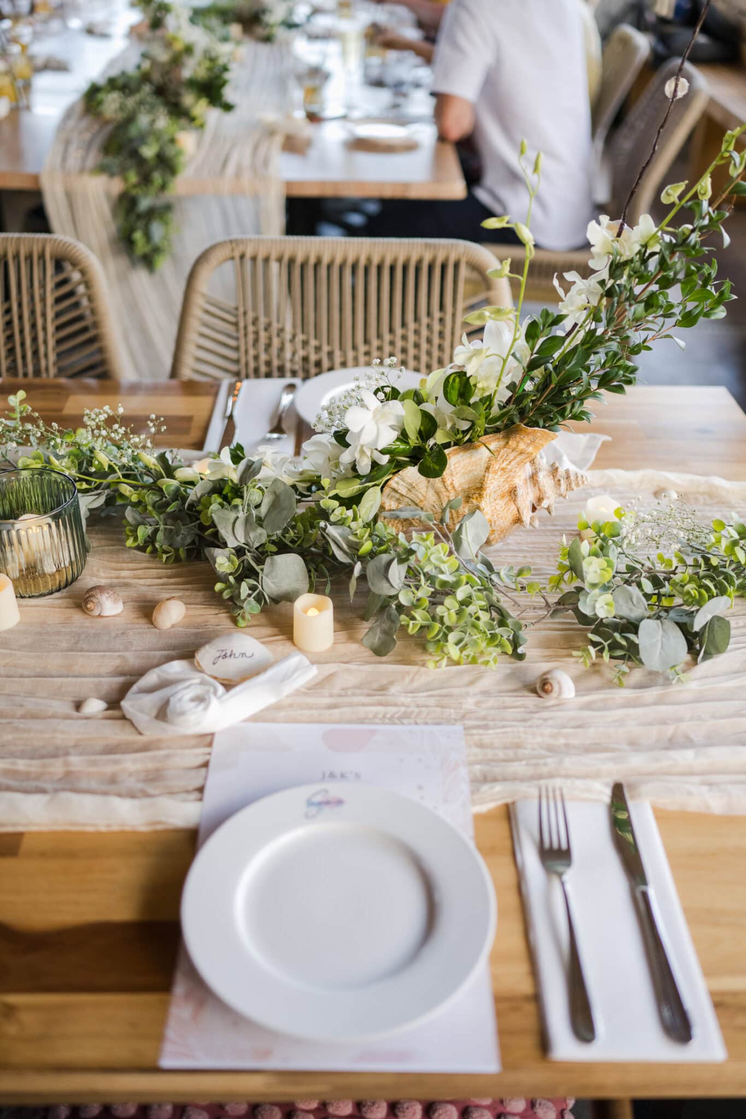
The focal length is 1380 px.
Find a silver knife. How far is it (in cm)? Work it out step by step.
Pixel: (650, 922)
Endpoints: (614, 785), (681, 1043)
Span in the image = sqrt((681 - 614)^2 + (1043 - 785)^2) = 267 px
Physical span: about 20.4 cm
Distance = focal length * physical span / span in the image = 1380 * 20.4 / 267 = 105.4 cm
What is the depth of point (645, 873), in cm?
110.6
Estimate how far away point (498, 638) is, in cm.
129.2
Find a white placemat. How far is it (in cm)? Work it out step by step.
Pixel: (323, 763)
Endpoints: (320, 1069), (344, 726)
Span in the image = sqrt((344 - 320)^2 + (1069 - 726)^2) = 344 px
Physical span: about 28.6 cm
Distance = focal length * physical span / span in the image = 1380 * 28.6 / 344 = 114.7 cm
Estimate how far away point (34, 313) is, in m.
2.070
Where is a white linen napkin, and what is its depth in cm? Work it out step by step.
Pixel: (610, 941)
Endpoints: (534, 800), (655, 1060)
Span in the image = sqrt((655 - 534)^2 + (1060 - 800)^2) = 287 px
Physical span: about 21.8 cm
Distance = focal length * physical span / span in the image = 1380 * 21.8 / 287 = 104.8 cm
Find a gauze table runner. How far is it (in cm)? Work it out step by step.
Pixel: (199, 199)
Endpoints: (109, 293), (286, 45)
Span in the image = sqrt((286 - 109)^2 + (293 - 45)^2) = 305 px
Physical span: about 66.6 cm
Distance = focal length * physical span / span in the image = 1380 * 66.6 / 305 = 301.3 cm
